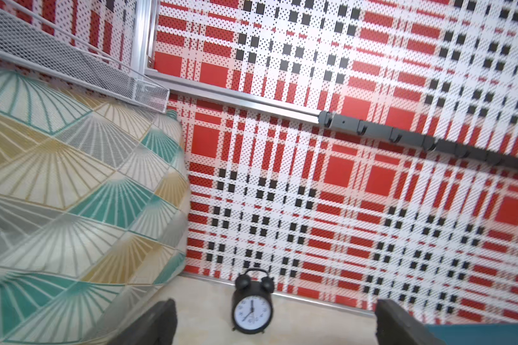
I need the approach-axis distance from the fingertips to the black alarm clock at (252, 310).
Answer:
22.6 cm
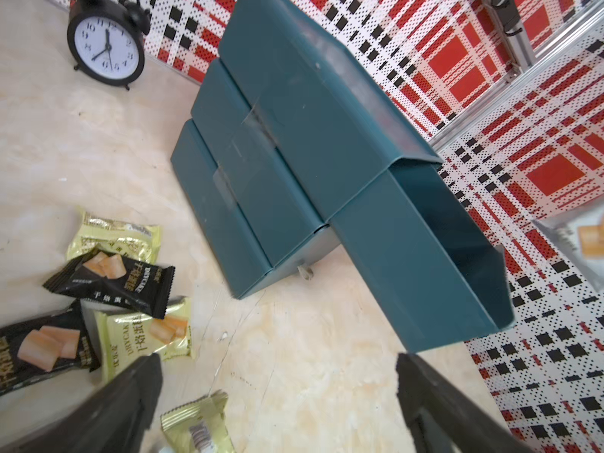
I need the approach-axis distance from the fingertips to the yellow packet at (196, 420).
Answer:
5.4 cm
